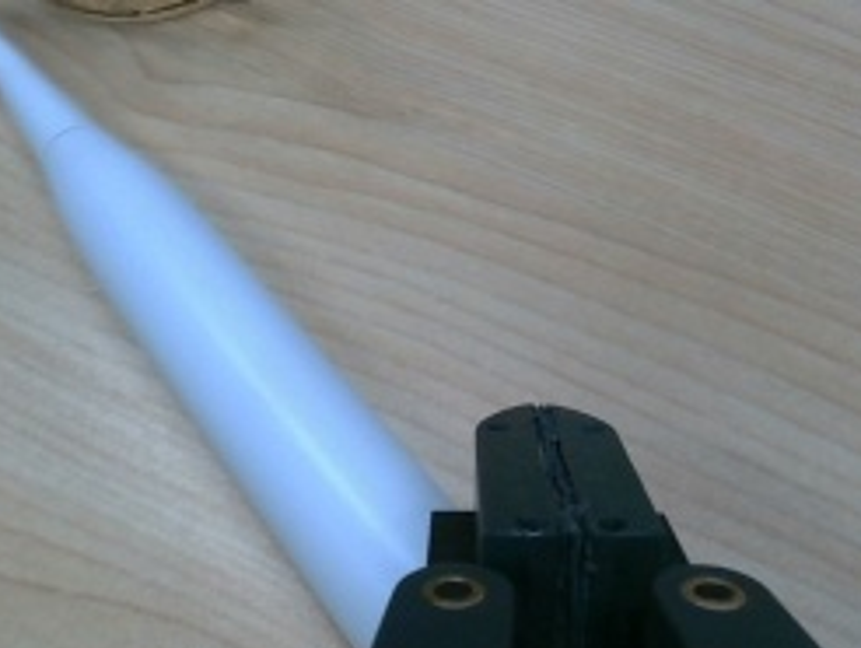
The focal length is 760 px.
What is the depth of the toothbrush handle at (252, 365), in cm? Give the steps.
True size ≈ 2.5 cm
Edge pixels: (190, 409), (302, 331)
Size in the image = sqrt((302 - 190)^2 + (409 - 331)^2) = 136 px
Distance from the camera = focal length * true size / size in the image = 760 * 2.5 / 136 = 14.0 cm
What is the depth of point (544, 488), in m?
0.086
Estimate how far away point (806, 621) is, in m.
0.125
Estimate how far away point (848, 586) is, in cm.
12.7
